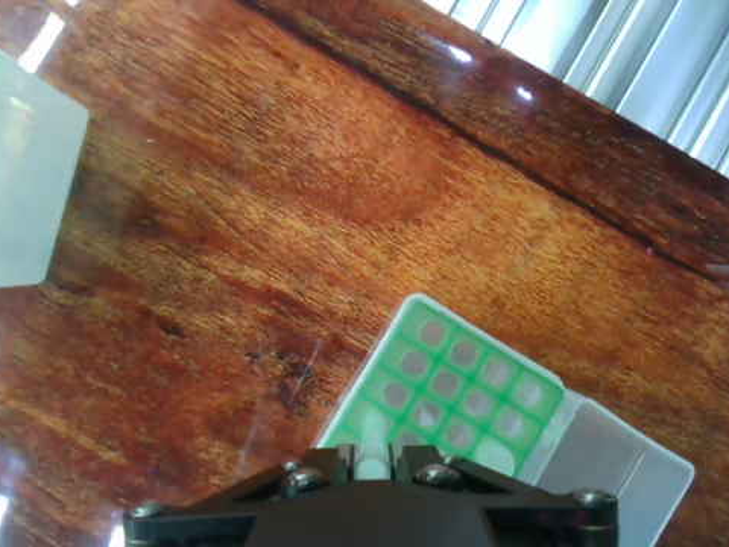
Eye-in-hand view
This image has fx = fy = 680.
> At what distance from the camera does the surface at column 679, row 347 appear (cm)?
45.5 centimeters.
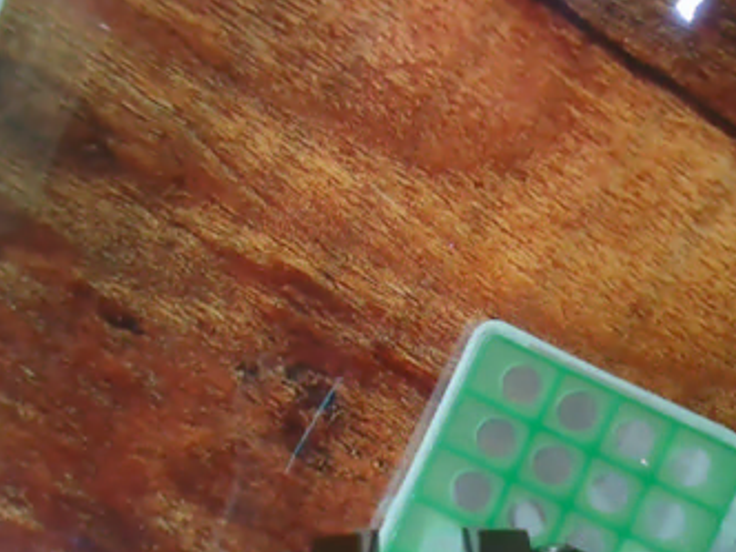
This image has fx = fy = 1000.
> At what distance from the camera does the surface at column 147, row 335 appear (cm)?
43.4 centimeters.
